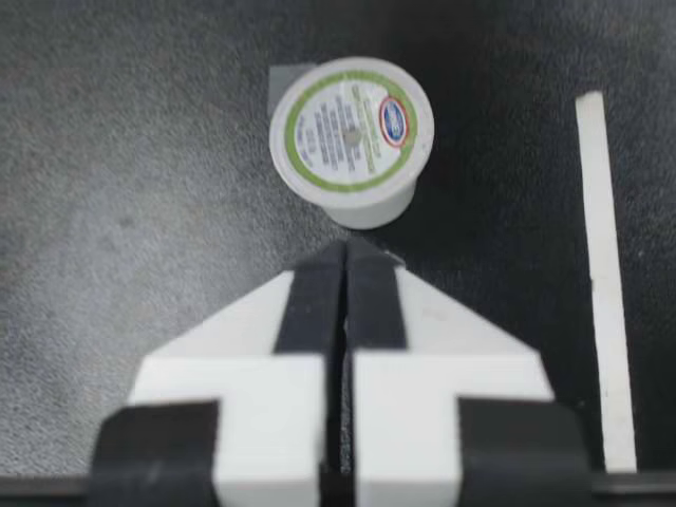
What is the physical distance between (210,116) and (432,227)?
9.7cm

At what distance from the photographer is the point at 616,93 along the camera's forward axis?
0.237 metres

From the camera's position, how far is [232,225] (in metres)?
0.248

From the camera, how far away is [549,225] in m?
0.228

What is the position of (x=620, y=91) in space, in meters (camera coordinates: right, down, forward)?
(0.100, -0.060, 0.237)

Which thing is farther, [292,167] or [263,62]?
[263,62]

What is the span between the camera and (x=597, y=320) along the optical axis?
21.7cm

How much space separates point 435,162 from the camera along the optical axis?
0.241 m

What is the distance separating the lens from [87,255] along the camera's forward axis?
254mm

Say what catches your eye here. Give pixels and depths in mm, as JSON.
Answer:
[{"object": "capsule", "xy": [351, 132], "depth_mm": 210}]

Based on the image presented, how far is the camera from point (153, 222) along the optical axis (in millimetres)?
253

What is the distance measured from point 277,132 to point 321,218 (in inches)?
1.65

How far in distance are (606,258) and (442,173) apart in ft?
0.205

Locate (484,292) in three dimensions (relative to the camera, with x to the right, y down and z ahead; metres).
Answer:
(0.050, 0.010, 0.226)

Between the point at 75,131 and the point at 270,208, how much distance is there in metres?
0.090

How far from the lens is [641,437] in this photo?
0.206 m
